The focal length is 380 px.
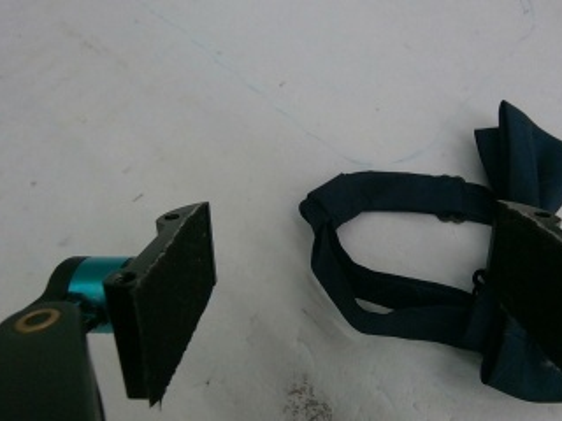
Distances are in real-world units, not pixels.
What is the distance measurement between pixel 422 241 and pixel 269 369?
82 millimetres

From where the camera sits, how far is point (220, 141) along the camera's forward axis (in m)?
0.181

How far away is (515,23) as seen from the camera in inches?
8.59

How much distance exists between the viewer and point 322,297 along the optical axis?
151 millimetres

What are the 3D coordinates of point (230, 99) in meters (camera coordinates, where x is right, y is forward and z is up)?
(-0.024, 0.191, 0.055)

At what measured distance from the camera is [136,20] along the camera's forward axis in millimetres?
212

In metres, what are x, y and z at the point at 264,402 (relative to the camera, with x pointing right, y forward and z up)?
(-0.006, 0.135, -0.068)

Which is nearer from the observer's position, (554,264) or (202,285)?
(554,264)

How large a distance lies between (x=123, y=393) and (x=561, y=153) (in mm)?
206

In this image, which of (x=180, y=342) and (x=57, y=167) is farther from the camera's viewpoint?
(x=57, y=167)

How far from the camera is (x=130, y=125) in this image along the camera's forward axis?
0.184m

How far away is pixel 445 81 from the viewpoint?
0.199 meters

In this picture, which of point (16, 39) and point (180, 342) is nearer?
point (180, 342)

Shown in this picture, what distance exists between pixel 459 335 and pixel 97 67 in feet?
0.678

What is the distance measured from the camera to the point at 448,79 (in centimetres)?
19.9

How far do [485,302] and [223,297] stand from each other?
9.7 cm

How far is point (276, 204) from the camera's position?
6.59 inches

